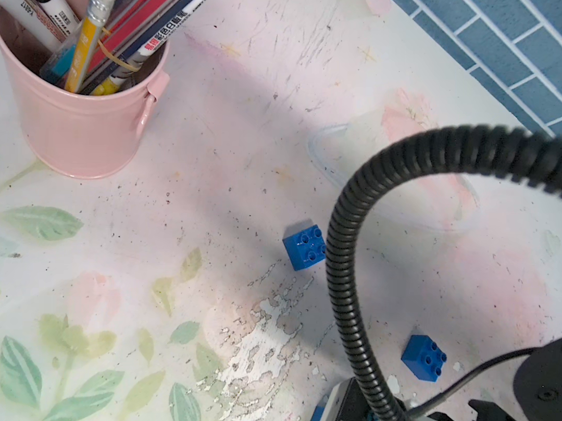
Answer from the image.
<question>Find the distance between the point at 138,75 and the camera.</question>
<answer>22.6 cm.</answer>
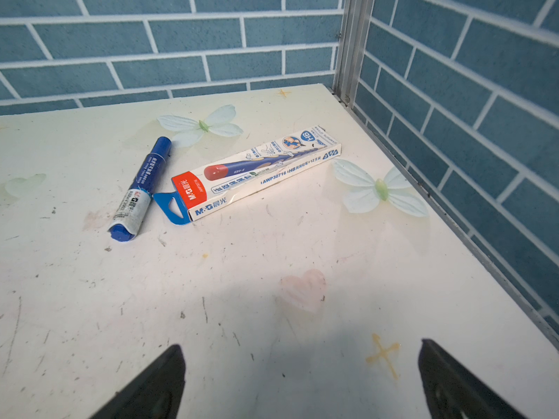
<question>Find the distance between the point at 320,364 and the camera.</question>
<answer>14.5 cm.</answer>
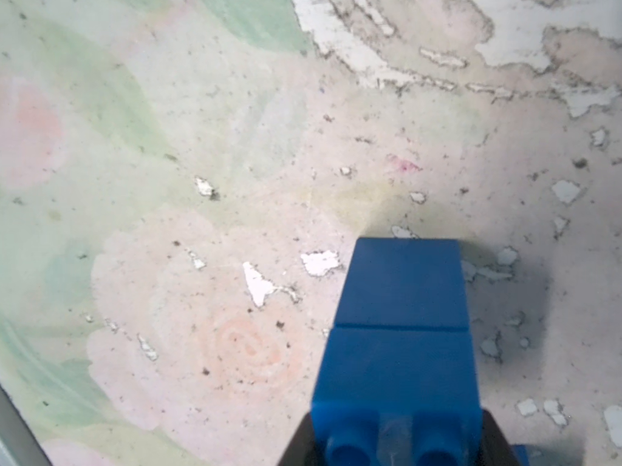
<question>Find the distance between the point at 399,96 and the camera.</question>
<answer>10.3 cm.</answer>
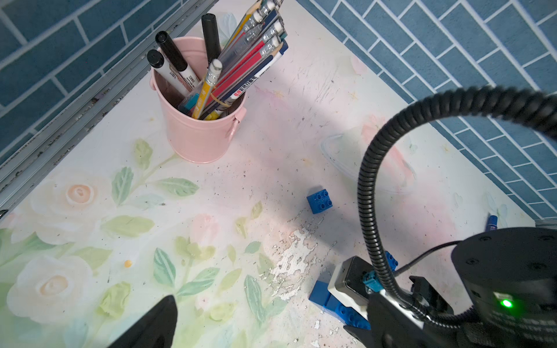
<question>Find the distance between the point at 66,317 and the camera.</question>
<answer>20.9 cm.</answer>
